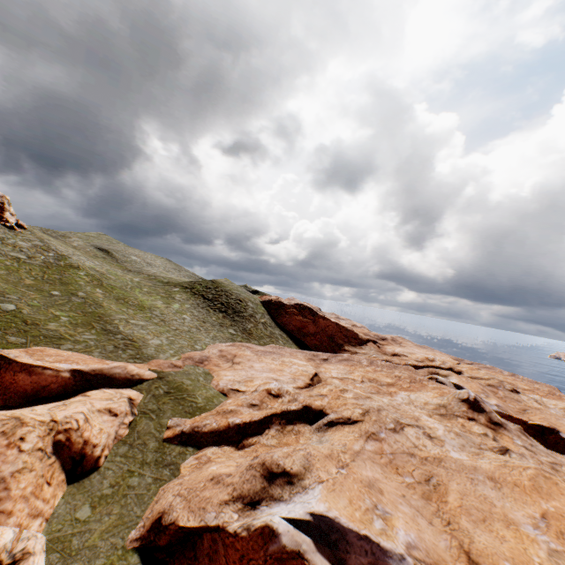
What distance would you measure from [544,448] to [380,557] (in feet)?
102

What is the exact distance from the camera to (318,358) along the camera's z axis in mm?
44312

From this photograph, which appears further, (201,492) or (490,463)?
(490,463)

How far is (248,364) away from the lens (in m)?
35.2

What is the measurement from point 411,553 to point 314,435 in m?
10.2

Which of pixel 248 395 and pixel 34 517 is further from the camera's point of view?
pixel 248 395

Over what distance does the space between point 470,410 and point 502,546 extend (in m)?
20.7

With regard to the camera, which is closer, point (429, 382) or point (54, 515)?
point (54, 515)

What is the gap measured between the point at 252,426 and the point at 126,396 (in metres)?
10.4

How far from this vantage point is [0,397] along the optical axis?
61.6 feet

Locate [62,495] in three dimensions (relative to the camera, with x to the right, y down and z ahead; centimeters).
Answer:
(-1199, 1160, 1538)

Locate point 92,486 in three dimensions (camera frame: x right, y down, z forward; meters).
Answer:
(-11.03, 11.85, 16.38)

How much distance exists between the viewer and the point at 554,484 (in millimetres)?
19125

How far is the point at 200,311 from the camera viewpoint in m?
48.4

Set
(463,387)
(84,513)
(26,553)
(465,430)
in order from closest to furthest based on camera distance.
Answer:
(26,553) → (84,513) → (465,430) → (463,387)

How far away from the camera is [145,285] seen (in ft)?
167

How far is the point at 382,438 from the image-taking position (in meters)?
21.9

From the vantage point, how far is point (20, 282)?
3309 centimetres

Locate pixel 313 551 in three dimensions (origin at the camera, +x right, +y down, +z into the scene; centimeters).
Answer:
(136, 1166, 1225)

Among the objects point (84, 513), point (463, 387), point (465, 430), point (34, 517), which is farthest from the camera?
point (463, 387)

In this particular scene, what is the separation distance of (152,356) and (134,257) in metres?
52.9

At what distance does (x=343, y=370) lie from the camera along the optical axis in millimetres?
41531

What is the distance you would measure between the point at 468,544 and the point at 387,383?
83.9ft
